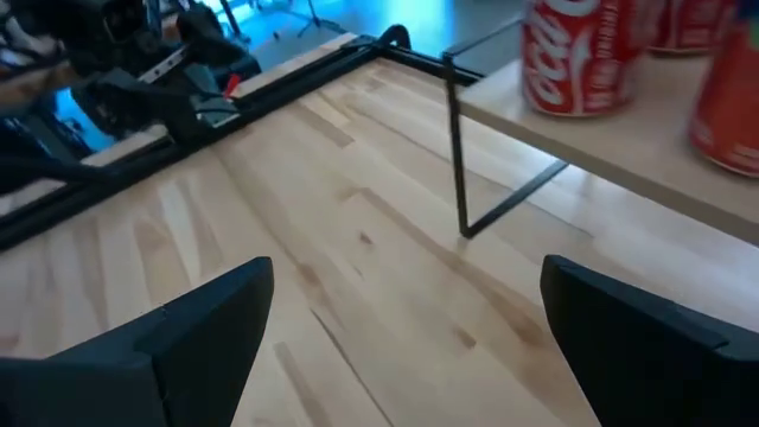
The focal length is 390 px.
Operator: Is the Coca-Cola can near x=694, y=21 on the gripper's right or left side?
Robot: right
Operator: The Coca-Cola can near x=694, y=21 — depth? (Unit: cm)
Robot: roughly 22.3 cm
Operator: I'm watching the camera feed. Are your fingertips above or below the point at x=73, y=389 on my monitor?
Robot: above
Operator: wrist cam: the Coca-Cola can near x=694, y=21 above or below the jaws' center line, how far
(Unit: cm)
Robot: 8.1 cm up
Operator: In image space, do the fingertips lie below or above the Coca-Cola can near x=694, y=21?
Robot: below
